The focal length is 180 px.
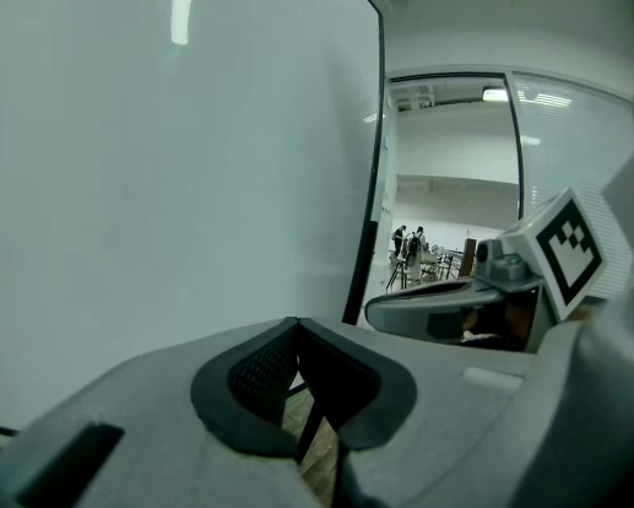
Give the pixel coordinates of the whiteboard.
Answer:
(126, 165)

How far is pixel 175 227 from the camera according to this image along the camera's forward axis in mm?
145

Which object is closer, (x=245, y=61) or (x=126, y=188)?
(x=126, y=188)

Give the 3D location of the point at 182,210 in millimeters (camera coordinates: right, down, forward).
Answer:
(-127, -39, 145)

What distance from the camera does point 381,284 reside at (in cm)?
192.4

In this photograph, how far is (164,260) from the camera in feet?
0.472

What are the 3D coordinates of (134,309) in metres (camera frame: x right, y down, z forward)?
(-0.171, 0.060, 0.128)

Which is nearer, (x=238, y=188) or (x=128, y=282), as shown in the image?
(x=128, y=282)

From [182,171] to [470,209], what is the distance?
15.764 ft

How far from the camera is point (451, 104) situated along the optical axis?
7.476 feet

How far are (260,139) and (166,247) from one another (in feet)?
0.511

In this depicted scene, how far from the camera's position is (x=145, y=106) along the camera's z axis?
3.41 inches

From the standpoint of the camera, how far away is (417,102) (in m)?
2.365

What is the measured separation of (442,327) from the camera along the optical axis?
119 millimetres

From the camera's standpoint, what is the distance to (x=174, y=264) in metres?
0.153

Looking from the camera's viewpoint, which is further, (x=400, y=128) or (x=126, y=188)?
(x=400, y=128)

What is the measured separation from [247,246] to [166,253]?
0.087 metres
